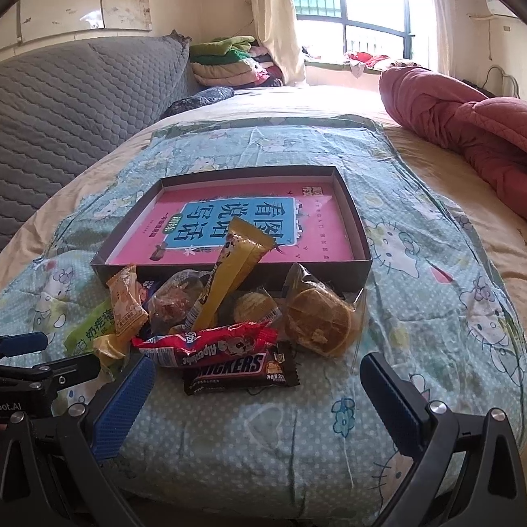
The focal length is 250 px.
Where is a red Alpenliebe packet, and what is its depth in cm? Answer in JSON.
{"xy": [217, 344], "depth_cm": 16.1}
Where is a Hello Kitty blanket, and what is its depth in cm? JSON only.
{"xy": [307, 450], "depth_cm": 13.8}
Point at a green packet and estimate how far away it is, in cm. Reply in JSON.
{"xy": [98, 324], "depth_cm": 19.6}
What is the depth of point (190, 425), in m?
0.15
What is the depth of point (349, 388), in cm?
16.3
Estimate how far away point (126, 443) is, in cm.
14.6
